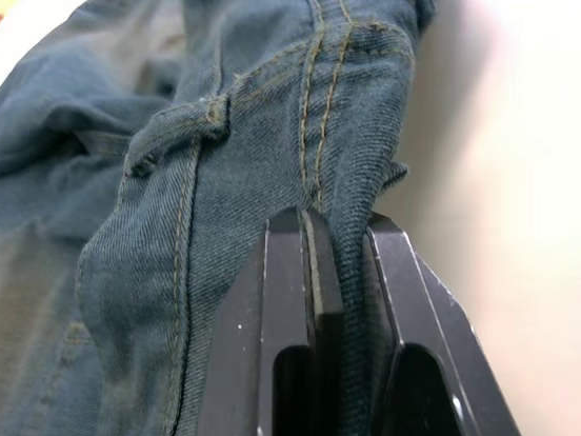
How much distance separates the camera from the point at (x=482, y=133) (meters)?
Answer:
0.150 meters.
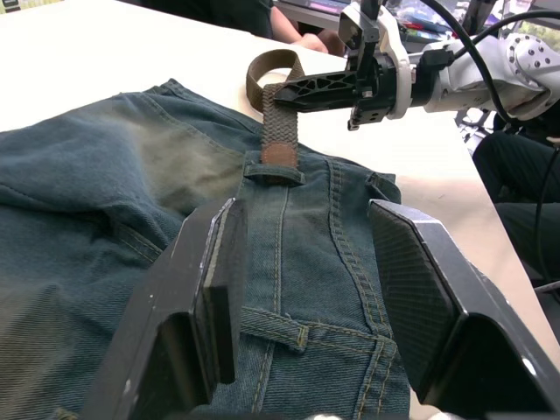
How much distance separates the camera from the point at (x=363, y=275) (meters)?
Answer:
0.234 meters.
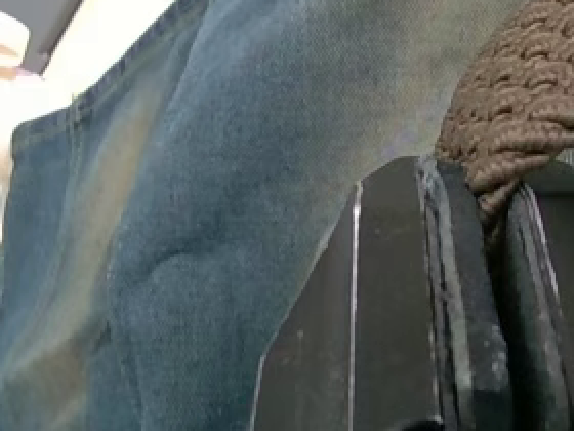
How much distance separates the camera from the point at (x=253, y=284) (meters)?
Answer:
0.214 meters.
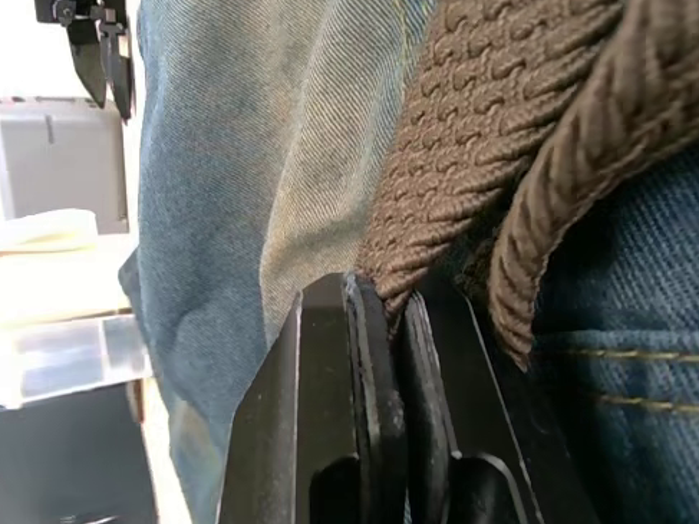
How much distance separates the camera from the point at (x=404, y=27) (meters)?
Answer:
0.098 meters.
